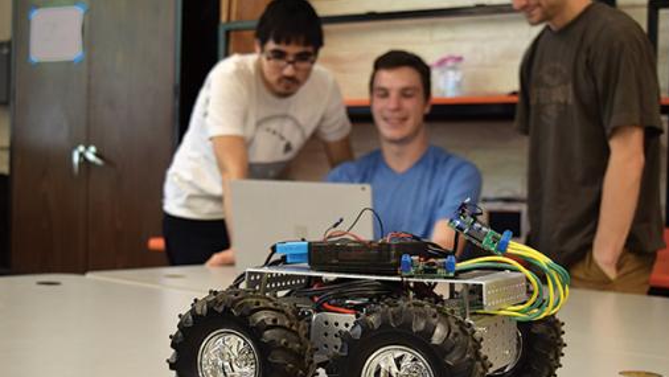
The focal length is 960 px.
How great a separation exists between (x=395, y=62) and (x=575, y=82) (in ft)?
1.52

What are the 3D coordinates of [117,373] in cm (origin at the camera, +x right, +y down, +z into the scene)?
(-24, 21, 107)

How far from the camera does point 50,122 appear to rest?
3.86 m

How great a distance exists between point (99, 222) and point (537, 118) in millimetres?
2009

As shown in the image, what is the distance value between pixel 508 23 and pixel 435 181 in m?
1.04

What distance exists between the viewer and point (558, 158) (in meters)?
2.18

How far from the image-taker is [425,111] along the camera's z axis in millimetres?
2457

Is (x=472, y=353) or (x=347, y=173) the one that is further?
(x=347, y=173)

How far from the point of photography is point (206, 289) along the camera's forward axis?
1894 mm

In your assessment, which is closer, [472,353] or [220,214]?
[472,353]

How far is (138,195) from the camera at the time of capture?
3581 mm

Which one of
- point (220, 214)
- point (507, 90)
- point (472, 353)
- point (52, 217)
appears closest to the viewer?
point (472, 353)

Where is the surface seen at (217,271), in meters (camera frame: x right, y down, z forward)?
(-0.28, 0.20, 2.28)

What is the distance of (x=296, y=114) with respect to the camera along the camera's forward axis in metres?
2.65

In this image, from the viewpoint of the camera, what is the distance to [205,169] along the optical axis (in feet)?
8.72

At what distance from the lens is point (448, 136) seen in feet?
10.8

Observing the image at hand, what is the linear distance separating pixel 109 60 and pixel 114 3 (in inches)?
8.5

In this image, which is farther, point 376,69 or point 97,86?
point 97,86

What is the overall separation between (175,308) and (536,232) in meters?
0.98

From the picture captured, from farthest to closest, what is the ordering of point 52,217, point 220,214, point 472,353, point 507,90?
point 52,217
point 507,90
point 220,214
point 472,353

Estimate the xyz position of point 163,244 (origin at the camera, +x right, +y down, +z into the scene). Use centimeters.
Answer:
(-56, 18, 311)

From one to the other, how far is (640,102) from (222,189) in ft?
3.63

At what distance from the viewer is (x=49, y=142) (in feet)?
12.7
